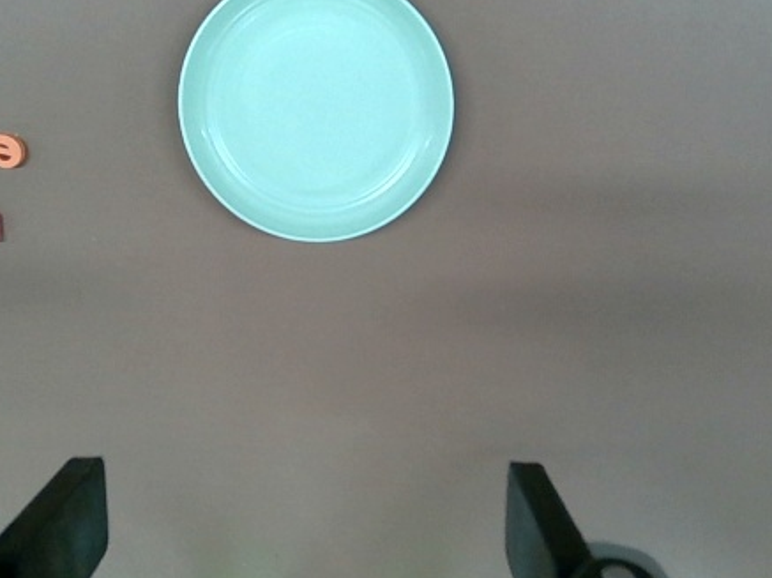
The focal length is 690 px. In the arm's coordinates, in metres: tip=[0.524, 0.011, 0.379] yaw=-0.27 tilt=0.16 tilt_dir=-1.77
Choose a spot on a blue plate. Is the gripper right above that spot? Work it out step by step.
Blue plate: pixel (315, 76)
Spot straight below the gripper: (332, 175)
Error right in the picture: about -0.011 m
Error up in the picture: about 0.075 m
Picture right, in the arm's axes = (cos(yaw), sin(yaw)) = (cos(-0.27), sin(-0.27)) = (0.964, -0.267)
Picture up, in the arm's axes = (-sin(yaw), cos(yaw)) = (0.267, 0.964)
Move = error right * picture right + error up * picture up = -0.011 * (0.964, -0.267) + 0.075 * (0.267, 0.964) = (0.009, 0.075) m
New position = tip + move = (0.524, 0.011) + (0.009, 0.075) = (0.533, 0.086) m
Length of the move = sqrt(0.009^2 + 0.075^2) = 0.076 m
Lined up (within 0.02 m)? 0.076 >= 0.02, so no
